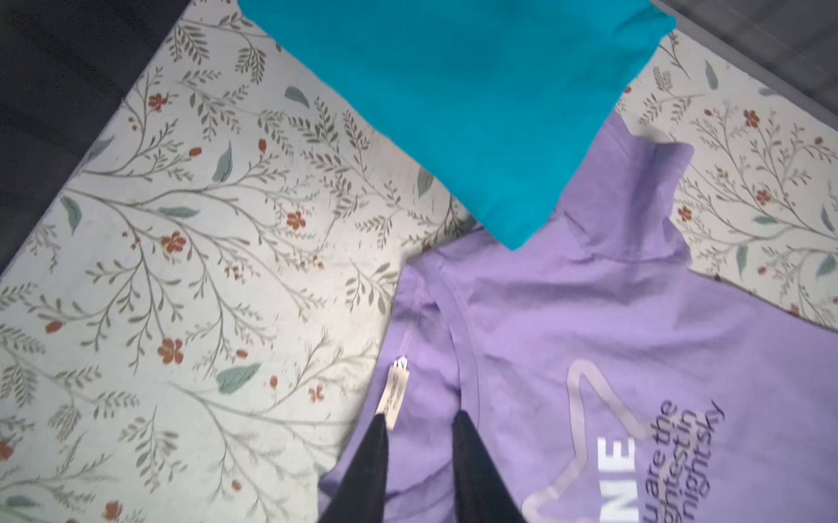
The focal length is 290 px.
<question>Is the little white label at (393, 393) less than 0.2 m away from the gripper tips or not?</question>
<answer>yes</answer>
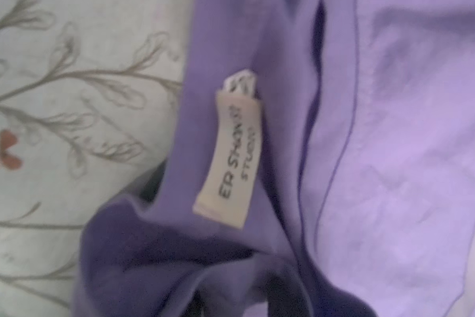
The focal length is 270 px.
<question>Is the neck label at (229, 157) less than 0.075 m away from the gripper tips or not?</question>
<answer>yes</answer>
